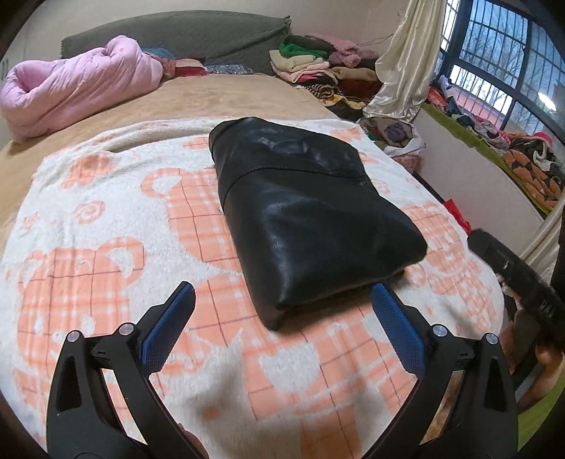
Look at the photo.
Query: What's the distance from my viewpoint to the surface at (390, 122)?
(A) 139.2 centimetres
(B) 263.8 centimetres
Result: (A) 139.2 centimetres
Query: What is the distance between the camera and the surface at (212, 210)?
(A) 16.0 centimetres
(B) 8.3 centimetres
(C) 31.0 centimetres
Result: (C) 31.0 centimetres
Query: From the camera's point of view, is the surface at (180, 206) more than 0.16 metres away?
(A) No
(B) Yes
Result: (B) Yes
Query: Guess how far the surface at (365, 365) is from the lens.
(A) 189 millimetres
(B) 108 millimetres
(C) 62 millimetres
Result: (A) 189 millimetres
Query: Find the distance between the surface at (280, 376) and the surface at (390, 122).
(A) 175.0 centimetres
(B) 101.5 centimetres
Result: (A) 175.0 centimetres
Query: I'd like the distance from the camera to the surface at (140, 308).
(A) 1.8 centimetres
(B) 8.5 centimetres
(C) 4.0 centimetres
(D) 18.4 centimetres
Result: (D) 18.4 centimetres
